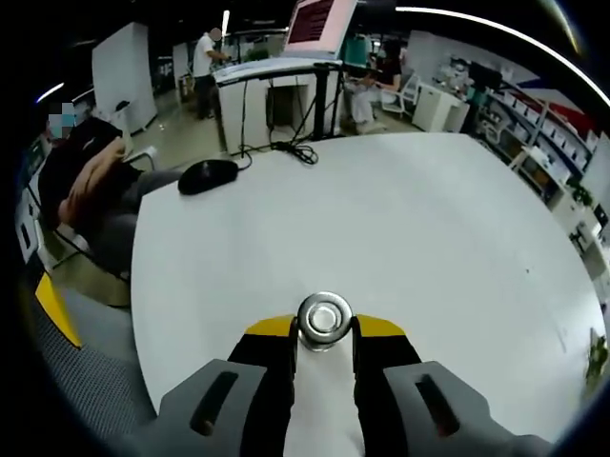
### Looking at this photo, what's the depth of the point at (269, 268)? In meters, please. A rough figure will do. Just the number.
0.22

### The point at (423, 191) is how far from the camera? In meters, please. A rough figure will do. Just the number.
0.34

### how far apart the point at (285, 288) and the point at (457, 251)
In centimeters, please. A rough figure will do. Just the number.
25

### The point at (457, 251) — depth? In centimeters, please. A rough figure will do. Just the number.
25

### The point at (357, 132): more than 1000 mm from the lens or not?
yes

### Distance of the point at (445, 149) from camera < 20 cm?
no

